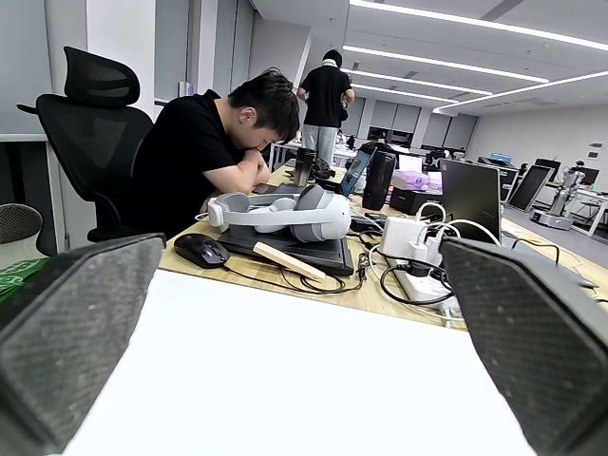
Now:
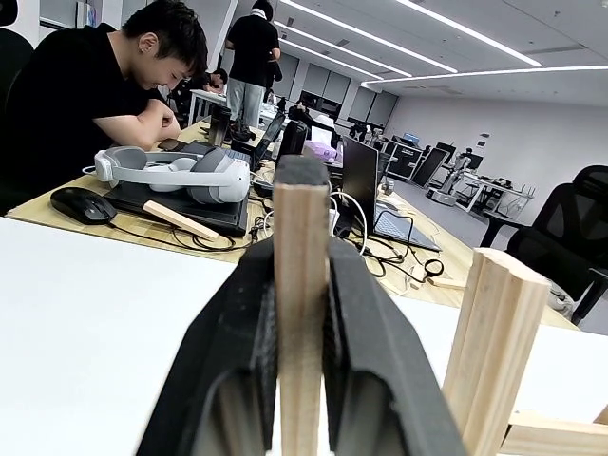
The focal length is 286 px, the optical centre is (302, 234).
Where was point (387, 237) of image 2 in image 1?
hidden
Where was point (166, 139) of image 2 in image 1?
[258, 184]
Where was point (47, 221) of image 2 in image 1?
[172, 267]
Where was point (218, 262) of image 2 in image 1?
[334, 306]
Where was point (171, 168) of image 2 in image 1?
[272, 209]
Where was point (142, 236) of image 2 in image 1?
[253, 278]
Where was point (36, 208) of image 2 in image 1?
[163, 255]
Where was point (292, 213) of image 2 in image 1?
moved
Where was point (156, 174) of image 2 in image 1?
[261, 215]
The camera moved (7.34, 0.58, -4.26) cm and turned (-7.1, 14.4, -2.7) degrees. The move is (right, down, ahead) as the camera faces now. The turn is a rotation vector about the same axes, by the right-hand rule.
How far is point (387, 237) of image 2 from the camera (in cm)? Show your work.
In image 1: hidden, so can't triangulate
Depth ≈ 88.6 cm
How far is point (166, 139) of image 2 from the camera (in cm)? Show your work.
In image 1: (258, 184)
Lens distortion: small
Without the rotation = (258, 184) rotated by (7.1, -14.4, 2.7) degrees = (181, 137)
Parallax in x = 181 − 166 = 15 px
Pixels from centre = 181 − 302 = -121 px
Depth = (focal length × move right − pixels from centre × move ahead) ÷ parallax = (286 × 7.34 − (-121) × (-4.26)) ÷ 15 = (2099.24 − 515.46) ÷ 15 = 1583.78 ÷ 15 = 105.6 cm
